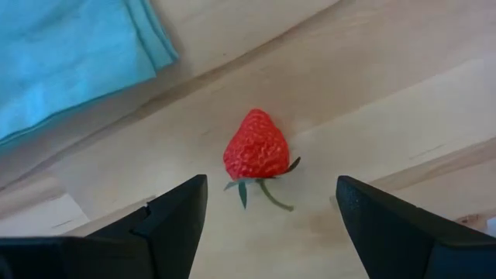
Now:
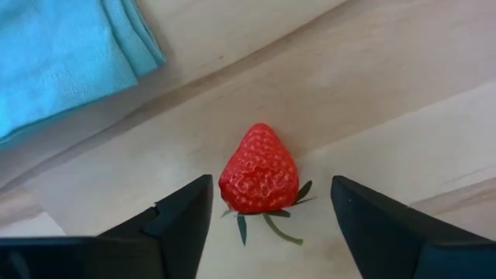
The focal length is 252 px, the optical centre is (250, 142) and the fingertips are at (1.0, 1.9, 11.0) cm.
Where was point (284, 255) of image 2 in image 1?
[277, 220]
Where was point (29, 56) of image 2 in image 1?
[66, 53]
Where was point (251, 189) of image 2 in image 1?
[250, 159]
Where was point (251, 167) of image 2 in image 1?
[250, 142]
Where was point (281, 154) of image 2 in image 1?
[274, 132]
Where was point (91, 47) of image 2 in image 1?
[119, 46]
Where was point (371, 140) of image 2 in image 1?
[352, 121]
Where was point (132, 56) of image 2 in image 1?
[153, 53]
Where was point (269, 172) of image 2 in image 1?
[264, 145]
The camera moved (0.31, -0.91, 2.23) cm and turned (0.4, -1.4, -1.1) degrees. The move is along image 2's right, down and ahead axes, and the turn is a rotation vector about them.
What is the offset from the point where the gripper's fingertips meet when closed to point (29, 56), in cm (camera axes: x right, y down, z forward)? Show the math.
In image 1: (66, 53)
Lens distortion: small
With the camera's turn undone = (66, 53) rotated by (-0.4, 1.4, 1.1) degrees = (77, 53)
Parallax in x = 77 - 29 = 48 px
Pixels from centre = 77 - 250 = -173 px
Depth = (focal length × move right - pixels from centre × move ahead) / parallax = (252 × 0.31 - (-173) × 2.23) / 48 = (78.12 - (-385.79)) / 48 = 463.91 / 48 = 9.7 cm
Right of the camera ≈ -8.6 cm
Down from the camera ≈ -3.4 cm
Offset = (right, down, depth) - fingertips = (-8.6, -3.4, 9.7) - (1.0, 1.9, 11.0) = (-9.6, -5.3, -1.3) cm
Would closing now pinch that exact spot? no
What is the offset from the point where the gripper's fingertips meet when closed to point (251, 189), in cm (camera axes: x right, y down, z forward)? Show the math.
In image 1: (250, 159)
Lens distortion: small
With the camera's turn undone = (250, 159) rotated by (-0.4, 1.4, 1.1) degrees = (256, 161)
Parallax in y = 161 - 189 = -28 px
Pixels from centre = 161 - 142 = 19 px
Depth = (focal length × move down - pixels from centre × move ahead) / parallax = (252 × (-0.91) - 19 × 2.23) / (-28) = (-229.32 - 42.37) / (-28) = -271.69 / (-28) = 9.7 cm
Right of the camera = (x - centre x) × depth / focal length = (251 - 250) × 9.7 / 252 = 0.0 cm
Down from the camera = (y - centre y) × depth / focal length = (189 - 142) × 9.7 / 252 = 1.8 cm
Offset = (right, down, depth) - fingertips = (0.0, 1.8, 9.7) - (1.0, 1.9, 11.0) = (-1.0, -0.1, -1.3) cm
Would closing now pinch that exact spot? yes
